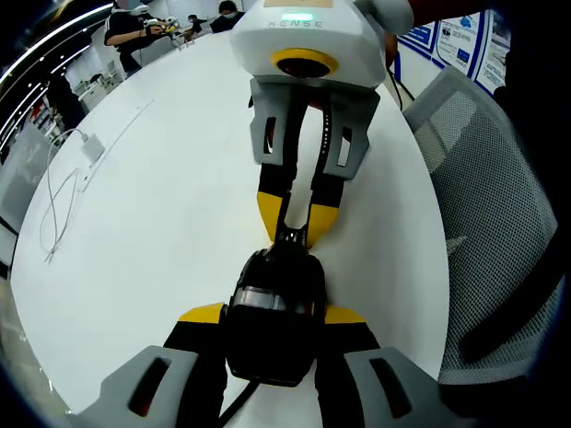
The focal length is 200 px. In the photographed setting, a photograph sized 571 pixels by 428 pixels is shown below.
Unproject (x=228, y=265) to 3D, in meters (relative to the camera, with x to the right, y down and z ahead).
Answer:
(-0.050, 0.046, 0.164)

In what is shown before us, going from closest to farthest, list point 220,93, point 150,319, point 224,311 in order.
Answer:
point 224,311 → point 150,319 → point 220,93

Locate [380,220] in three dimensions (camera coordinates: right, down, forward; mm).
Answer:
(99, 6, 184)

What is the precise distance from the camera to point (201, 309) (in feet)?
0.294

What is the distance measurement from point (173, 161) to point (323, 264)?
0.231 metres

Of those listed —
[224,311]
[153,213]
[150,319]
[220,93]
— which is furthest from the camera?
[220,93]

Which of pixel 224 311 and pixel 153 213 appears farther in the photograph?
pixel 153 213

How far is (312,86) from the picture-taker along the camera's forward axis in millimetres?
108

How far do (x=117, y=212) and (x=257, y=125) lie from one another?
0.228 metres

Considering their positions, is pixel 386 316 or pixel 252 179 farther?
pixel 252 179

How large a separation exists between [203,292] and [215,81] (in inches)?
17.61

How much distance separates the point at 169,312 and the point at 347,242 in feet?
0.591

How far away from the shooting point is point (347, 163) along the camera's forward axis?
0.128 m

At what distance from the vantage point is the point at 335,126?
119mm

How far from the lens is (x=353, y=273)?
0.160 meters

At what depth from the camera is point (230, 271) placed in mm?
161

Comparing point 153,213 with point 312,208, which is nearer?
point 312,208

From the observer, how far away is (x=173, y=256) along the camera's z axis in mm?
167

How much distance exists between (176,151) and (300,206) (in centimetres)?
19.8

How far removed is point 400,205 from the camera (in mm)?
192

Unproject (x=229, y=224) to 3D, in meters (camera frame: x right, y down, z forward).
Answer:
(-0.054, 0.010, 0.184)

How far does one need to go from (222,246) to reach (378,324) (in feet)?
0.523

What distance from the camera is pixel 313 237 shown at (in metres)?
0.161
